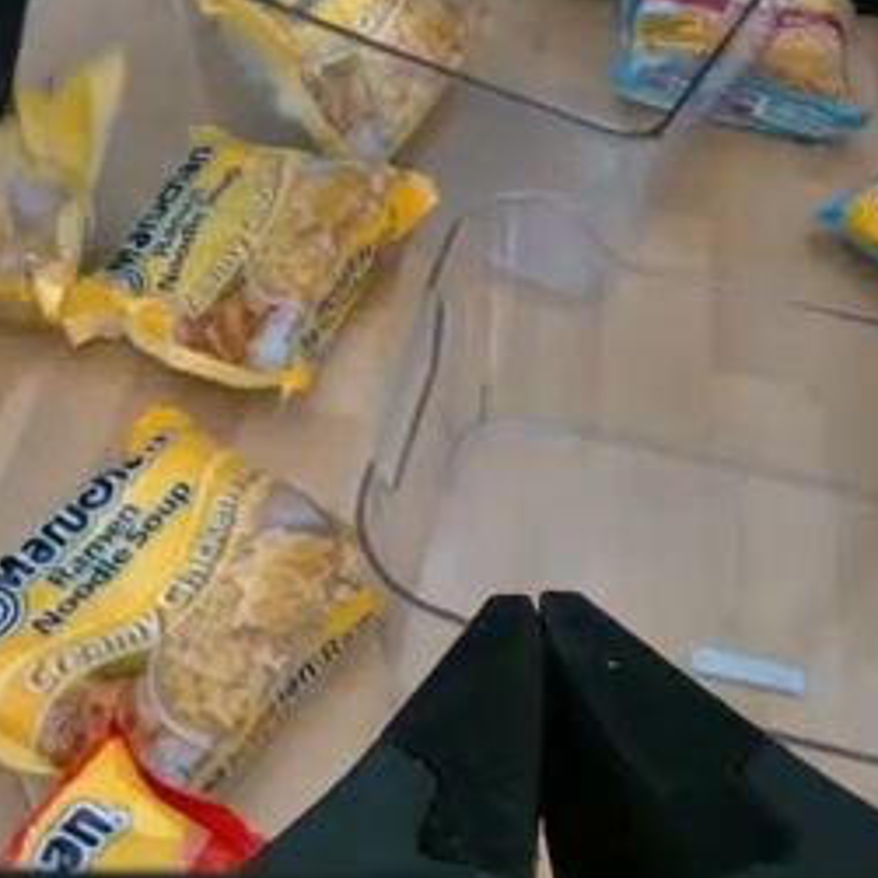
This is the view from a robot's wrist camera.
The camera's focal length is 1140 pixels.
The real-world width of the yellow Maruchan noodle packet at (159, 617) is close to 12.4 centimeters.
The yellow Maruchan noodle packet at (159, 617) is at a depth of 35.7 centimeters.
